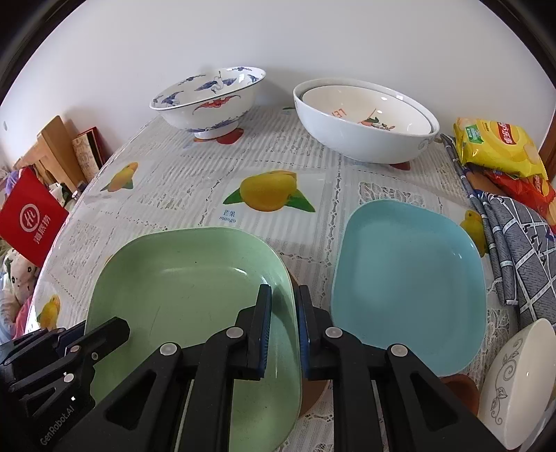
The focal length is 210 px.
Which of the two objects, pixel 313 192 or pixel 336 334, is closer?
pixel 336 334

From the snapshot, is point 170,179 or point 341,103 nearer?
point 170,179

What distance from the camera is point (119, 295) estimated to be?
0.407 feet

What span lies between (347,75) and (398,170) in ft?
0.662

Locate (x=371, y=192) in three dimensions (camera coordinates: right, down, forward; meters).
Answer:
(0.092, -0.046, 0.204)

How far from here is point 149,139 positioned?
31.5cm

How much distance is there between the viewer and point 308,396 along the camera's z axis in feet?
0.375

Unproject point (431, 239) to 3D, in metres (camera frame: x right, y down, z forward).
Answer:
(0.141, 0.002, 0.168)

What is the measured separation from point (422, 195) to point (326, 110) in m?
0.187

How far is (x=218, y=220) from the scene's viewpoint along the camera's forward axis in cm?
20.0

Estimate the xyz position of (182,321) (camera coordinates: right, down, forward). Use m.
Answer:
(-0.068, 0.057, 0.128)

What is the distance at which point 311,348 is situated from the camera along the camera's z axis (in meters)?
0.070

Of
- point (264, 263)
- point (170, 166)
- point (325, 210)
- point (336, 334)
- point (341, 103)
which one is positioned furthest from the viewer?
point (341, 103)

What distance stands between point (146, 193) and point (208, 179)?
0.087m

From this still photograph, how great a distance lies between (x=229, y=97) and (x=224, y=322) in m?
0.239

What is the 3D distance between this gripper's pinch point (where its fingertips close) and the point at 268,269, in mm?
19

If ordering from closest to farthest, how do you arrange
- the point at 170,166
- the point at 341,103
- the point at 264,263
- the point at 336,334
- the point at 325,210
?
the point at 336,334
the point at 264,263
the point at 325,210
the point at 170,166
the point at 341,103

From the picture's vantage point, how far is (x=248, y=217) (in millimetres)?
200

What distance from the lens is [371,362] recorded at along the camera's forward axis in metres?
0.063

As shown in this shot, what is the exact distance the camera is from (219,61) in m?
0.290

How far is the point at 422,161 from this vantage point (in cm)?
24.9

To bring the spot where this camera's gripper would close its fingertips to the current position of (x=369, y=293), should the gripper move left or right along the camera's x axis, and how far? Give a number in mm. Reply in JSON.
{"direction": "right", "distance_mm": 67}

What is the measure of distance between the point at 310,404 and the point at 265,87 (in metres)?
0.451

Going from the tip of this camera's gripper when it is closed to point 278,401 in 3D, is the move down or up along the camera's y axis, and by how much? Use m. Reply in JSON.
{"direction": "down", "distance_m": 0.052}

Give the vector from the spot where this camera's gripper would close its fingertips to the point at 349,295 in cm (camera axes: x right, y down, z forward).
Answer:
(5.0, 0.7, 2.3)

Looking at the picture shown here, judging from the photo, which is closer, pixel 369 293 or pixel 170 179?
pixel 369 293

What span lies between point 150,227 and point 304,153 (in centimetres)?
20.2
